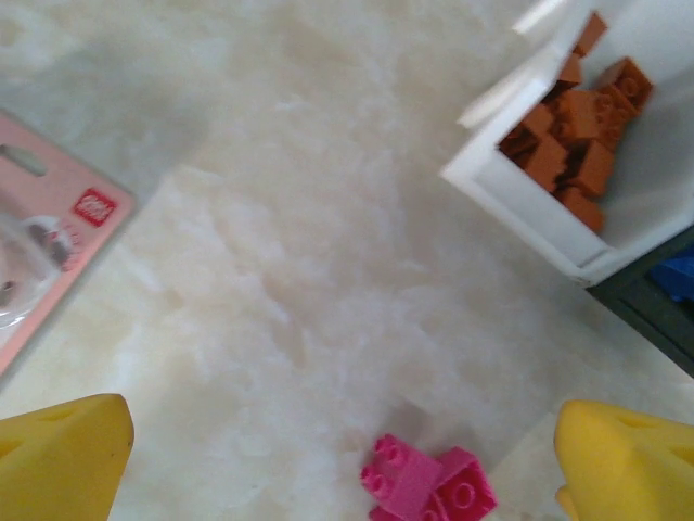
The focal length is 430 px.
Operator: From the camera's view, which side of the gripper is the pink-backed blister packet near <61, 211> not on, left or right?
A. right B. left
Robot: A
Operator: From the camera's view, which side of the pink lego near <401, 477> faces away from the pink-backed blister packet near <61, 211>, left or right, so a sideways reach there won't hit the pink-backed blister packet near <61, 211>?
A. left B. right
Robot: B
